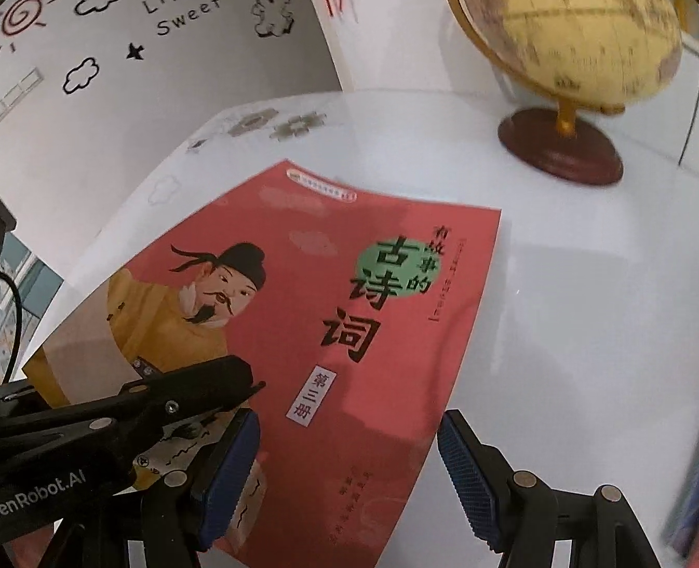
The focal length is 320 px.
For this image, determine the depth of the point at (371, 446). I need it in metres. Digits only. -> 0.110
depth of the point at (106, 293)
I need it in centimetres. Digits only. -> 11.8
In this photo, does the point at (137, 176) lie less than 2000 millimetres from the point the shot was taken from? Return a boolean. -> true
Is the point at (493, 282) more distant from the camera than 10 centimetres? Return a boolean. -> true
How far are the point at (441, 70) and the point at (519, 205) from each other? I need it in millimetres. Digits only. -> 251
